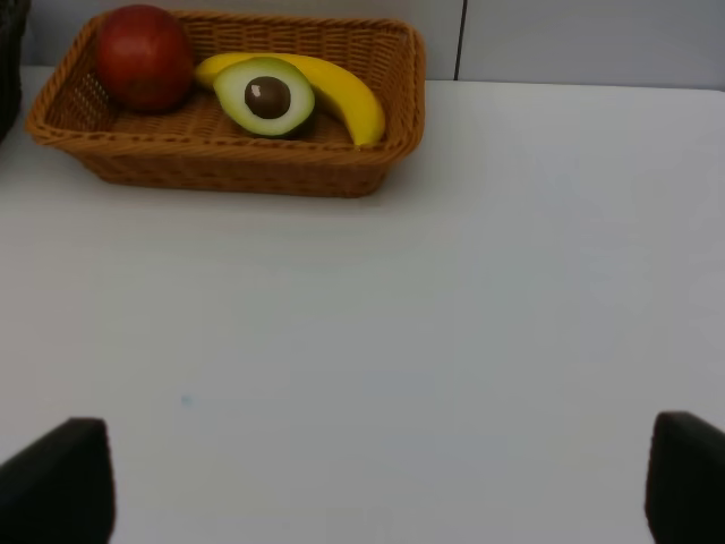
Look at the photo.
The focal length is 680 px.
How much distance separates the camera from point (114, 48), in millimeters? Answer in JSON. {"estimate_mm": 549}
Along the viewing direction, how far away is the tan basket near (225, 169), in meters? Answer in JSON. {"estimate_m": 0.52}
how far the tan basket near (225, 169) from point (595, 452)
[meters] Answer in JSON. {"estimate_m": 0.32}
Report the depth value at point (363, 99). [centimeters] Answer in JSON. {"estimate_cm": 56}
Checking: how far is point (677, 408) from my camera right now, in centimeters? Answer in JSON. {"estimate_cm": 43}
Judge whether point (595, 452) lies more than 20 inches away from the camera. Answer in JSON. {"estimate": false}
